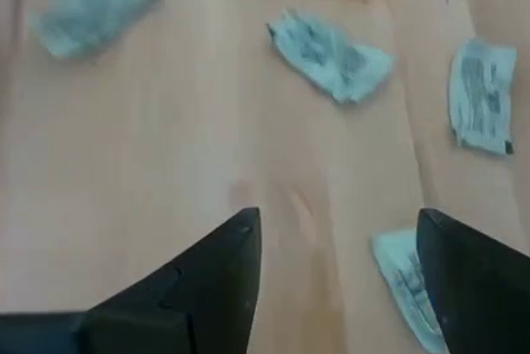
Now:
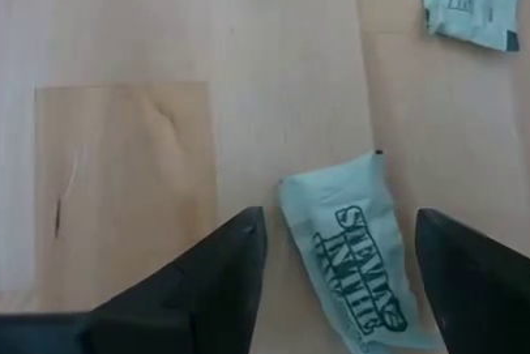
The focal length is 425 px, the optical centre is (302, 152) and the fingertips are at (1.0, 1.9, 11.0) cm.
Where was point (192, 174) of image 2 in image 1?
[320, 236]
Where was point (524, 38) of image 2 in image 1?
[516, 145]
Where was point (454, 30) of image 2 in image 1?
[472, 143]
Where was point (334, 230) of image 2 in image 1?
[408, 266]
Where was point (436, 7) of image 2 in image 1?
[460, 128]
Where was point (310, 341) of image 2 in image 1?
[395, 337]
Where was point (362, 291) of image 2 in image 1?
[428, 303]
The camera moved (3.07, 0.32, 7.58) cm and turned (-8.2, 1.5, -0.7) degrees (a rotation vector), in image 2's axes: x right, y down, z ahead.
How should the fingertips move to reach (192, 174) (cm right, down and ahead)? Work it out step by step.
Match in image 1: (320, 236)
Lens distortion: small
Without the rotation = (320, 236) rotated by (8.2, -1.5, 0.7) degrees = (308, 174)
Shift in x = 308 − 192 = 116 px
Pixels from centre = 308 − 302 = 6 px
Depth = (focal length × move right − pixels from centre × move ahead) ÷ shift = (425 × 3.07 − 6 × 7.58) ÷ 116 = (1304.75 − 45.48) ÷ 116 = 1259.27 ÷ 116 = 10.9 cm
Right of the camera = (x − centre x) × depth ÷ focal length = (192 − 302) × 10.9 ÷ 425 = -2.8 cm
Down from the camera = (y − centre y) × depth ÷ focal length = (174 − 152) × 10.9 ÷ 425 = 0.6 cm
From the fingertips = (right, down, depth) − fingertips = (-2.8, 0.6, 10.9) − (1.0, 1.9, 11.0) = (-3.8, -1.3, -0.1) cm
Is that point where the fingertips would close? maybe
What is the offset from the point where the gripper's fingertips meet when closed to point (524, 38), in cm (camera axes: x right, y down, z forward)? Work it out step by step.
Match in image 1: (516, 145)
Lens distortion: small
Without the rotation = (516, 145) rotated by (8.2, -1.5, 0.7) degrees = (505, 87)
Shift in y = 87 − 38 = 49 px
Pixels from centre = 87 − 152 = -65 px
Depth = (focal length × move down − pixels from centre × move ahead) ÷ shift = (425 × 0.32 − (-65) × 7.58) ÷ 49 = (136 − (-492.7)) ÷ 49 = 628.7 ÷ 49 = 12.8 cm
Right of the camera = (x − centre x) × depth ÷ focal length = (524 − 302) × 12.8 ÷ 425 = 6.7 cm
Down from the camera = (y − centre y) × depth ÷ focal length = (38 − 152) × 12.8 ÷ 425 = -3.4 cm
From the fingertips = (right, down, depth) − fingertips = (6.7, -3.4, 12.8) − (1.0, 1.9, 11.0) = (5.7, -5.3, 1.8) cm
Is that point where the fingertips would close? no
